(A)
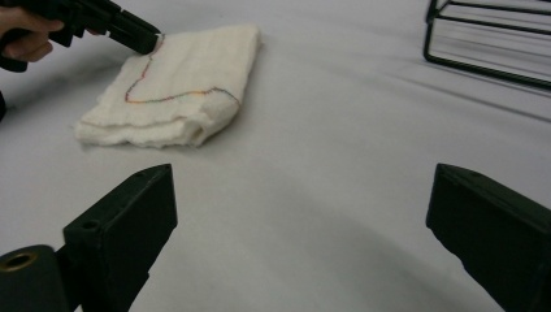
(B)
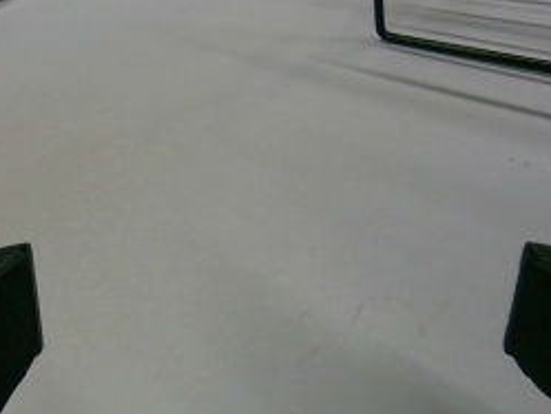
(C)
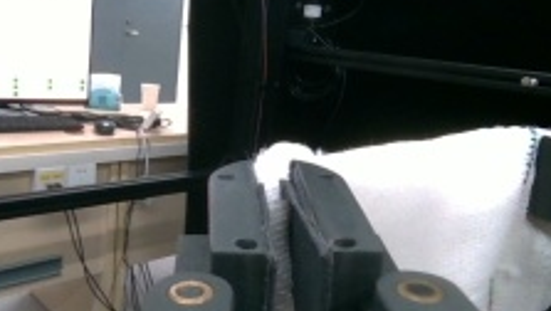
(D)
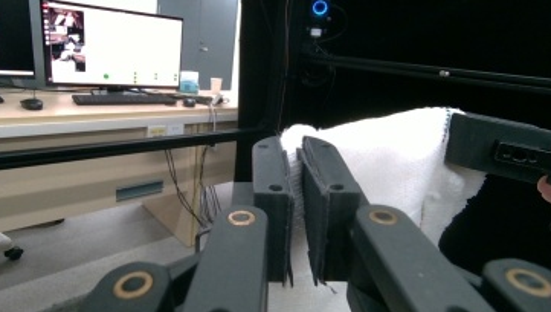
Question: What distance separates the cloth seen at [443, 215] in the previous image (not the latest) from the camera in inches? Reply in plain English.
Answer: The cloth seen at [443, 215] in the previous image (not the latest) sits 6.1 in from the camera.

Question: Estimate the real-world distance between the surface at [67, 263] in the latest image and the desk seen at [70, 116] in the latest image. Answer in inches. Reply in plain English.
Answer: Measured point to point, the surface at [67, 263] in the latest image and the desk seen at [70, 116] in the latest image are 29.1 in apart.

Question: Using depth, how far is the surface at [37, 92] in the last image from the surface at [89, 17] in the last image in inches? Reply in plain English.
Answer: The estimated distance from the surface at [89, 17] in the last image to the surface at [37, 92] in the last image is 15.9 in.

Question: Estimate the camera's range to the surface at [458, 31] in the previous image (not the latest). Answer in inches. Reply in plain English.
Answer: The surface at [458, 31] in the previous image (not the latest) sits 45.3 in from the camera.

